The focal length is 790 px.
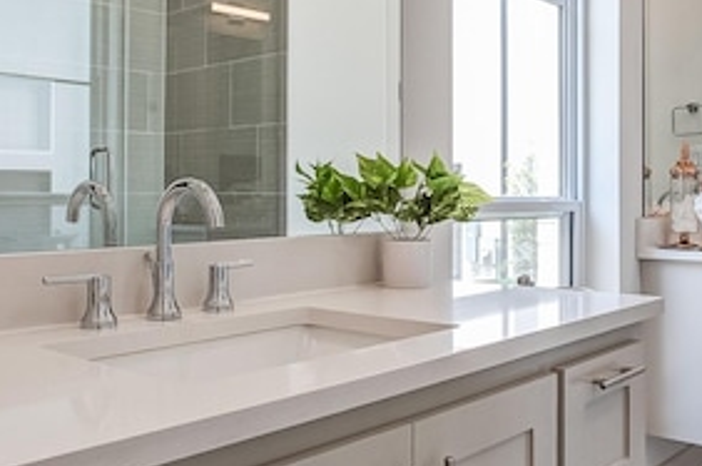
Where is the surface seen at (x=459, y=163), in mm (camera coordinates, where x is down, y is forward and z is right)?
(-192, 2144, 300)

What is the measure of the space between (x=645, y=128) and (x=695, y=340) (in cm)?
73

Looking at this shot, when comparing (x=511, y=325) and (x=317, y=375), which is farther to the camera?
(x=511, y=325)

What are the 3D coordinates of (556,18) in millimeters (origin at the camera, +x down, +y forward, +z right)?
(-706, 2539, 679)

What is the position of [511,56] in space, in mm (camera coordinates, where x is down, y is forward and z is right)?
(-537, 2352, 490)

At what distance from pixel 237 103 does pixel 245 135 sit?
2.5 inches

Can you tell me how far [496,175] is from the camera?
89.7 inches

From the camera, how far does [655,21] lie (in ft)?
8.68

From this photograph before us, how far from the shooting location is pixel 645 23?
2600 millimetres

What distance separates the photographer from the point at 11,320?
1.17m

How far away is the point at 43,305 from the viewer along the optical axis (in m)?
1.21

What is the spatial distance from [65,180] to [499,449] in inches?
30.8

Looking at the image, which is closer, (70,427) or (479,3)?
(70,427)

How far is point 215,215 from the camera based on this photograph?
1.28 metres

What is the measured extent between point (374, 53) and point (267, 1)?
0.27 m

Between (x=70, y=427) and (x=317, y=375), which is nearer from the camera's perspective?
(x=70, y=427)

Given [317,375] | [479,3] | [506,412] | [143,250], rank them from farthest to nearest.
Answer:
[479,3], [143,250], [506,412], [317,375]

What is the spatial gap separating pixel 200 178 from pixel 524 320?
0.65 meters

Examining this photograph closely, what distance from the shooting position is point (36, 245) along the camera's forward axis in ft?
4.04

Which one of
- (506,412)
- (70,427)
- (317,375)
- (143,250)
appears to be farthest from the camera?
(143,250)

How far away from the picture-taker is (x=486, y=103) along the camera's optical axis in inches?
88.6

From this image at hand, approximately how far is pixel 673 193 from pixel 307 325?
1.84m

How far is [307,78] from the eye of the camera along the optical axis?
166 cm
